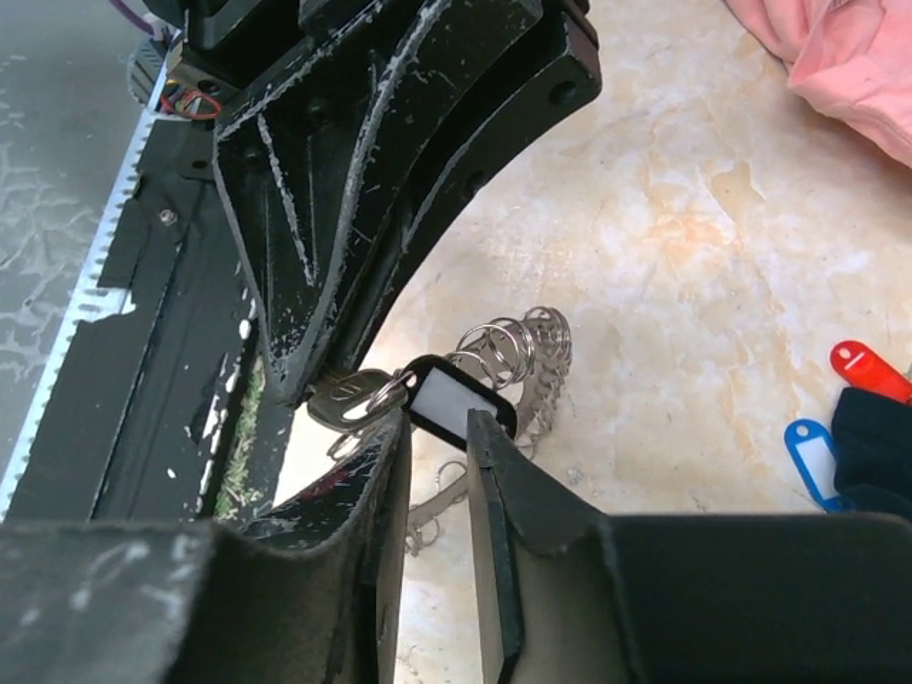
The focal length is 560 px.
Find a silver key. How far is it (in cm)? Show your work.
Location: (334, 402)
Opposite edges: (318, 422), (391, 378)
Apparent span = √((391 - 318)² + (422 - 378)²) = 85 px
Physical span ≈ 2.3 cm
Distance from the camera = focal length × physical span / apparent span = 560 × 2.3 / 85 = 15.2 cm
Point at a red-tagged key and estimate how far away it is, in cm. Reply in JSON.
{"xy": [862, 369], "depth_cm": 29.9}
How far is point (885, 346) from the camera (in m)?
0.304
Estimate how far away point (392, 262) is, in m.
0.151
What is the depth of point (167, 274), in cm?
36.0
